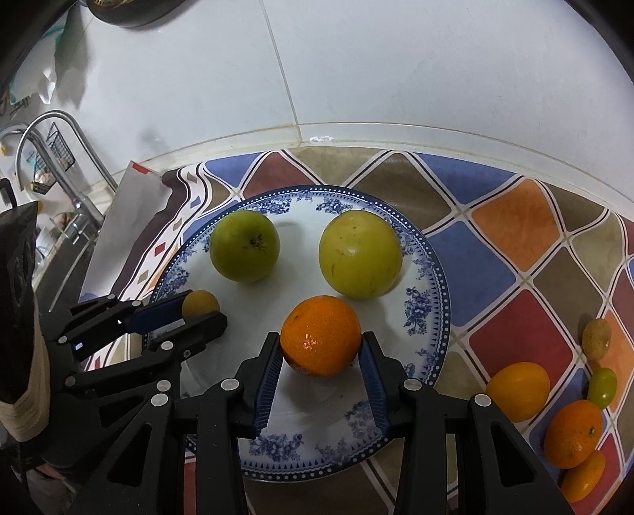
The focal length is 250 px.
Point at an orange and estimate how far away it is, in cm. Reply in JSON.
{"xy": [320, 336], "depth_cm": 9.9}
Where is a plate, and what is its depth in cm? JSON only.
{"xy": [320, 430], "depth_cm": 10.4}
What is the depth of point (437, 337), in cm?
11.6
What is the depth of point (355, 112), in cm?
17.2
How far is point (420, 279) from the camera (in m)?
0.139
